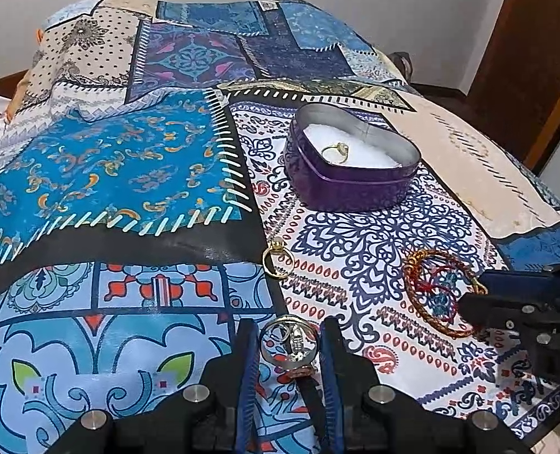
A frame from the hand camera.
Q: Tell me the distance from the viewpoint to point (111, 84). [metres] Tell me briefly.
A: Looks like 0.441 meters.
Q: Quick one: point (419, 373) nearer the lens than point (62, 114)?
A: Yes
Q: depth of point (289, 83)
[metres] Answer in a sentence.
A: It's roughly 0.367 meters from the lens.
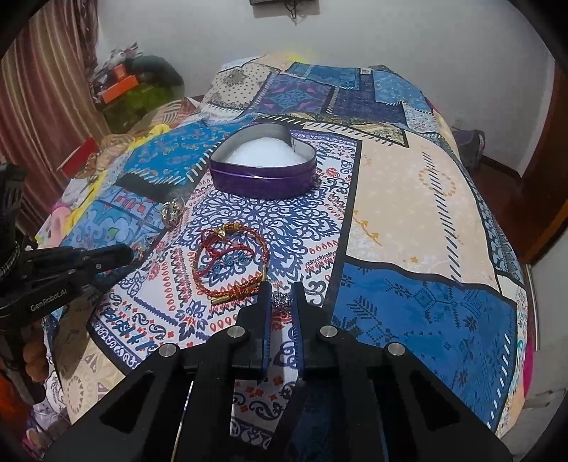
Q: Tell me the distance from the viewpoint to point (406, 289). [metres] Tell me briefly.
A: Looks like 0.127 meters.
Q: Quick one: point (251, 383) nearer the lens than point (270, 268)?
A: Yes
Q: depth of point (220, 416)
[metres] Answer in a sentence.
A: It's roughly 0.041 meters from the lens.
